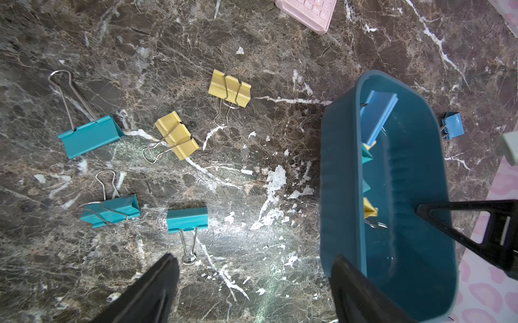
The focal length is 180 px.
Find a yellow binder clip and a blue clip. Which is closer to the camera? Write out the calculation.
Yellow binder clip: at (182, 144), depth ≈ 21.4 cm
Blue clip: at (452, 120), depth ≈ 37.0 cm
Comparison: 21.4 < 37.0
Closer to the camera: yellow binder clip
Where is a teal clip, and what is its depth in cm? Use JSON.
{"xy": [96, 133], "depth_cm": 18.9}
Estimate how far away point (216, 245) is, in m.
0.268
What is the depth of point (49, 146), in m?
0.191
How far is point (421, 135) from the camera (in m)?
0.251
